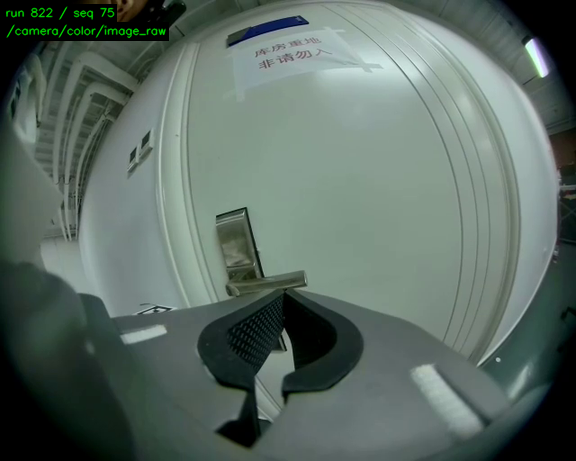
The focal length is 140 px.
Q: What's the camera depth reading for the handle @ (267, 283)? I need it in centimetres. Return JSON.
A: {"estimate_cm": 18}
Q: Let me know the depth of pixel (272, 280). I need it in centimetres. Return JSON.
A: {"estimate_cm": 18}
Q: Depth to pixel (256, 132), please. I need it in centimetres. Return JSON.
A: {"estimate_cm": 22}
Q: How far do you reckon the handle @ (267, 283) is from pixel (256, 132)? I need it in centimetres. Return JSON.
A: {"estimate_cm": 26}
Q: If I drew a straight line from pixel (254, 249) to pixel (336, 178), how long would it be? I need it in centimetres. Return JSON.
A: {"estimate_cm": 18}
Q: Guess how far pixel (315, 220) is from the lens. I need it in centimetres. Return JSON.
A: {"estimate_cm": 22}
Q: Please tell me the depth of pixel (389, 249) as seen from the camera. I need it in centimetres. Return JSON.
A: {"estimate_cm": 20}
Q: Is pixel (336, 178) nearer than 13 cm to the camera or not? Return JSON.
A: {"estimate": false}
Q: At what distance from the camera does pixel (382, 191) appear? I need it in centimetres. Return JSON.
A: {"estimate_cm": 19}
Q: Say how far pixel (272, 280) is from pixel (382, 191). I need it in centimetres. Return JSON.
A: {"estimate_cm": 22}
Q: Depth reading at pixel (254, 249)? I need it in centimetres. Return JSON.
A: {"estimate_cm": 23}
